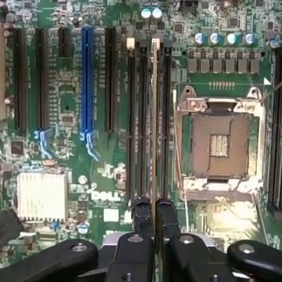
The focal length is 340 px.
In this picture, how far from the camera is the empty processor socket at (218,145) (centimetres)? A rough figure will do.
30 cm
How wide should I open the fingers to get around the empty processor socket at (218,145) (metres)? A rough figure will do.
0.05 m
